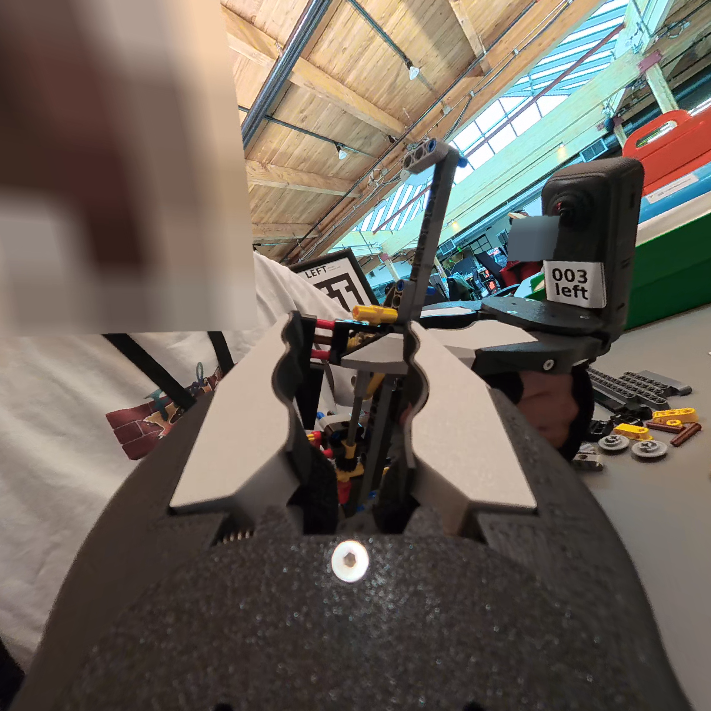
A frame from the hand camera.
Depth to the surface at (171, 486), please.
1) 7 cm 2) 10 cm 3) 4 cm 4) 15 cm
1
So how far away from us is the surface at (401, 146) in this picture?
1) 132 cm 2) 474 cm 3) 250 cm 4) 900 cm
2
Need the camera-distance difference: the surface at (88, 416) minus the surface at (421, 321).
1) 8 cm 2) 18 cm
1
Check which of the surface at (420, 446) and the surface at (573, 38) is farther from the camera.
1) the surface at (420, 446) 2) the surface at (573, 38)
2
Based on this photo, what's the distance between the surface at (401, 146) and the surface at (88, 416)?
1) 1730 cm 2) 992 cm 3) 327 cm 4) 569 cm
4
Let me know the depth of the surface at (691, 315).
1) 36 cm 2) 19 cm
1
Compute the norm of the vector from the surface at (691, 315) to the surface at (421, 321).
1) 19 cm 2) 40 cm
2
